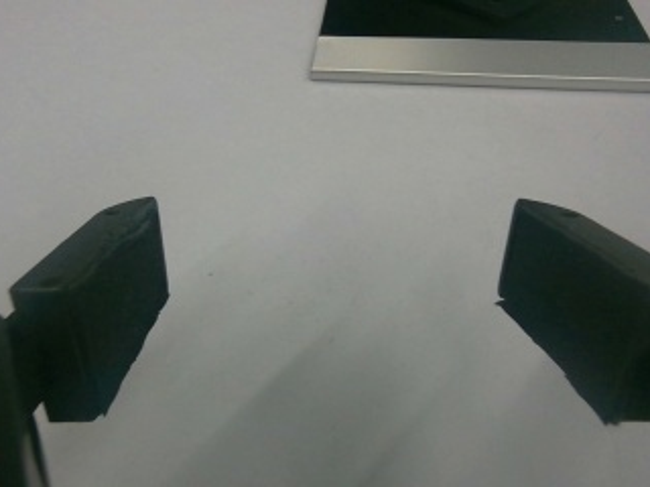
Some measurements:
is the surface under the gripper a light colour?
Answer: yes, it's pale grey or white
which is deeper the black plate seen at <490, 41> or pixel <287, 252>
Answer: The black plate seen at <490, 41>
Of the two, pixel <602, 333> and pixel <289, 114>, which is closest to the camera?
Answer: Pixel <602, 333>
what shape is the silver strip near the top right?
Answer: it's a long, straight, narrow bar.
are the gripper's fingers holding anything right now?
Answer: no, there's nothing between them
